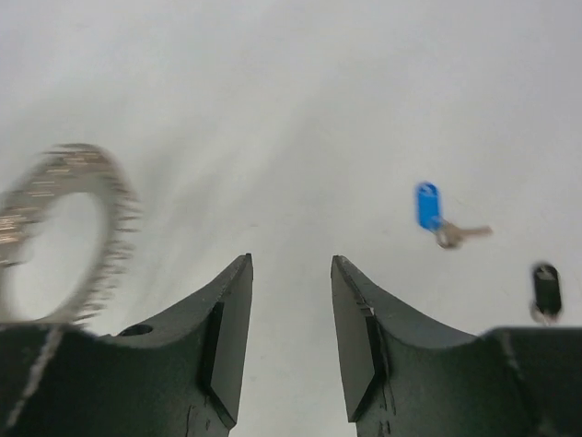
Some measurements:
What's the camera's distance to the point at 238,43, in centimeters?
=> 41.9 centimeters
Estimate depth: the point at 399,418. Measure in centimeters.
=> 6.3 centimeters
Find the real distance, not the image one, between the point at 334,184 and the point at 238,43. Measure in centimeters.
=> 20.4 centimeters
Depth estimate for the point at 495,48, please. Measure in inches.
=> 15.6 inches
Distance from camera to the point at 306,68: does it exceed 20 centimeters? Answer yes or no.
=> yes
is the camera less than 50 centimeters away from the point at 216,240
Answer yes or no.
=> yes
